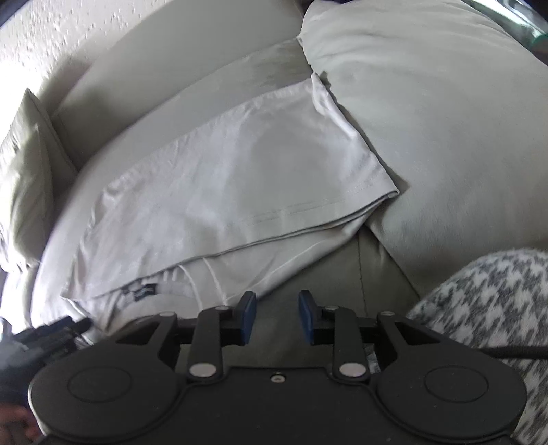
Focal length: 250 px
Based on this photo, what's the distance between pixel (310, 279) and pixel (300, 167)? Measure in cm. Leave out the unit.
11.1
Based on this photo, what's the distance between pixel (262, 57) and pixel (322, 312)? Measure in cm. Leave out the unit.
51.5
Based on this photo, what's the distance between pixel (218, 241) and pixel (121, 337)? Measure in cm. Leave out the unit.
16.0
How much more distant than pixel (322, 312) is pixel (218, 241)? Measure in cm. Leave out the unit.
12.5
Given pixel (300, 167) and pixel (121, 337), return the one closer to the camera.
pixel (121, 337)
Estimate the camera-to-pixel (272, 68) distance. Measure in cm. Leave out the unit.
38.2
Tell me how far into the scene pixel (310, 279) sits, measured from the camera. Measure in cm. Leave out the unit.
18.4
